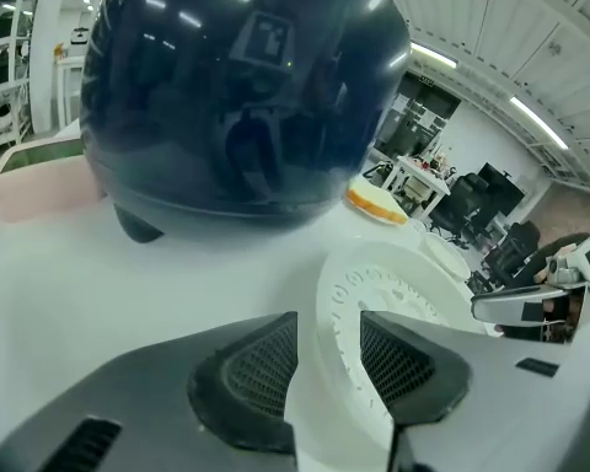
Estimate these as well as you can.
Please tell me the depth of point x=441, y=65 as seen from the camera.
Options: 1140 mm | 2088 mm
2088 mm
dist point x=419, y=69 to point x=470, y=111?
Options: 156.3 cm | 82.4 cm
156.3 cm
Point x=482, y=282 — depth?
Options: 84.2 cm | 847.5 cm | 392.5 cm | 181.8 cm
181.8 cm
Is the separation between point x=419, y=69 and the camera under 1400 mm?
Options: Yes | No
No
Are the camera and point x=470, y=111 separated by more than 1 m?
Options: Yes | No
Yes
